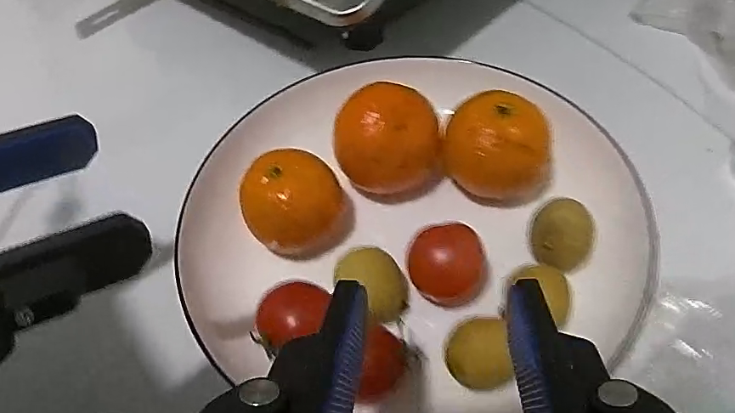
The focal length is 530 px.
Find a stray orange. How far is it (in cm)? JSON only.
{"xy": [295, 204], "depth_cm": 18.1}
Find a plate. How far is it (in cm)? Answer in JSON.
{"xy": [223, 269], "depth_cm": 18.5}
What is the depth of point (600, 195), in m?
0.204
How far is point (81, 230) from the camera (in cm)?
10.4
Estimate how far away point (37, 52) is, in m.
0.319
